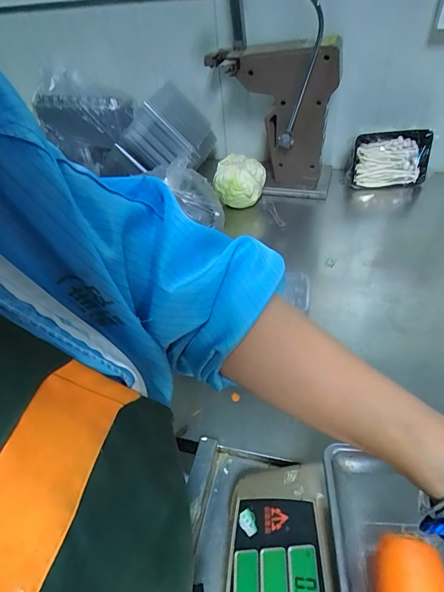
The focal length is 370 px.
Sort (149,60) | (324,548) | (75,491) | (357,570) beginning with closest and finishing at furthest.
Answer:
(75,491) → (357,570) → (324,548) → (149,60)

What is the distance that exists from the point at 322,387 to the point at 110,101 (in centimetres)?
90.9

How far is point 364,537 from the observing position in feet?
1.001

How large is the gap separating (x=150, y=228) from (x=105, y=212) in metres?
0.038

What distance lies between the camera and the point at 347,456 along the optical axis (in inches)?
14.07

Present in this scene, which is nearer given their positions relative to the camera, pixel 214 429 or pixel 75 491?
pixel 75 491

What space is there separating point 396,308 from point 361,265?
116 millimetres

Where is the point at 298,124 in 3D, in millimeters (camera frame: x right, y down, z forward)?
(165, -369, 806)

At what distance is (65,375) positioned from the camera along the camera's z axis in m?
0.191

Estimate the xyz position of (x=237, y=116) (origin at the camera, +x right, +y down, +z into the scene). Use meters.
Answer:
(0.037, -0.435, 0.908)

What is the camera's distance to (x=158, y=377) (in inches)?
10.29

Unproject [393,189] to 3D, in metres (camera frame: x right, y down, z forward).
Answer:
(0.402, -0.249, 0.873)

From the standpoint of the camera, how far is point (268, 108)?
81.3 centimetres

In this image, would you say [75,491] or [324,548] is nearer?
[75,491]

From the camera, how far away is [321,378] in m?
0.227

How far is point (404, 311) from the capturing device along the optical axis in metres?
0.640

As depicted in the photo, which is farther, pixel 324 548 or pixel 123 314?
pixel 324 548

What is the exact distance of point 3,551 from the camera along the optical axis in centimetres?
15.7

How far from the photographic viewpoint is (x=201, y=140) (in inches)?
36.75

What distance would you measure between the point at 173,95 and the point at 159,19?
0.175 metres

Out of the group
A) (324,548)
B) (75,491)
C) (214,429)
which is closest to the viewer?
(75,491)

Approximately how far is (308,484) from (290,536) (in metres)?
0.051

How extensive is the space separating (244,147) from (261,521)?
2.791 feet
